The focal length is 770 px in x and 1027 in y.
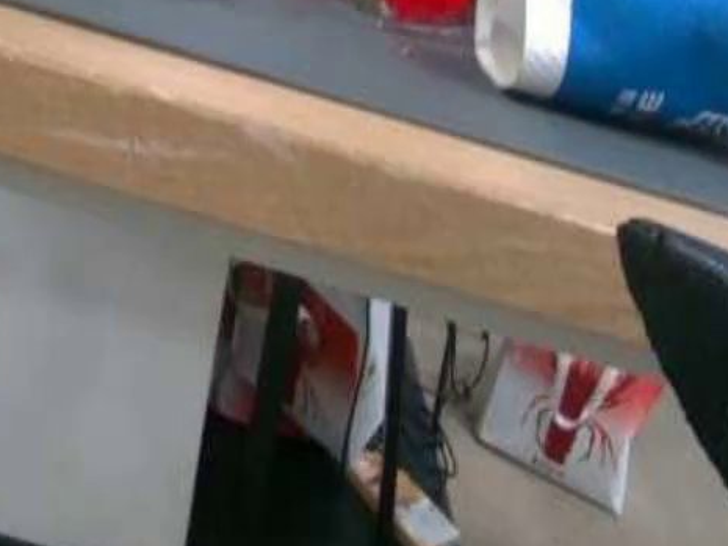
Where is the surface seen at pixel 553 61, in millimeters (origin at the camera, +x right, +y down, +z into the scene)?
(60, -51, 258)

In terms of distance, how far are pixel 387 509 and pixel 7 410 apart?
0.545 m

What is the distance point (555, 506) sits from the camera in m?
1.549

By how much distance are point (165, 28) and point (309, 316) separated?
0.910 metres

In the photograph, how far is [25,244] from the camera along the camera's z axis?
0.842 m

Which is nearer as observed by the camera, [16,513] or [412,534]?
[16,513]

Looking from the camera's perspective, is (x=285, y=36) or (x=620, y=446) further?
(x=620, y=446)

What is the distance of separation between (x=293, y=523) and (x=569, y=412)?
0.636 metres

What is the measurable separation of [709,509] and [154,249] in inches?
52.50

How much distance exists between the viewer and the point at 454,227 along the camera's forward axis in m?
0.185

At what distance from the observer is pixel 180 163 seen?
0.175 metres

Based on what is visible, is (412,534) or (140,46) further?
(412,534)

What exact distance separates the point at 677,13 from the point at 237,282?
0.896 meters

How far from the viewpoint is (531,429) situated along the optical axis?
1584 mm

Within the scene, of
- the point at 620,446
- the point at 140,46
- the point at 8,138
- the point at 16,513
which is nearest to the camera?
the point at 8,138

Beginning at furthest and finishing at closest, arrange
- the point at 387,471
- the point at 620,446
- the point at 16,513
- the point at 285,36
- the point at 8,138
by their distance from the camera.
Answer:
1. the point at 620,446
2. the point at 387,471
3. the point at 16,513
4. the point at 285,36
5. the point at 8,138

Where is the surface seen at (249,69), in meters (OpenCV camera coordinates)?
(-0.031, -0.041, 0.205)

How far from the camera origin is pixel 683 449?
1892 mm

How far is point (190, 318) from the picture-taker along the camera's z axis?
894mm

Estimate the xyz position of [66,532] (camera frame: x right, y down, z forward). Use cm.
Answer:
(-38.8, 25.8, 96.9)

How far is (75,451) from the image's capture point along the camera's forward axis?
0.932m

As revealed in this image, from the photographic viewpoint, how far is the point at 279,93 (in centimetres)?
19.8

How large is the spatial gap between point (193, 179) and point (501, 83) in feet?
0.436
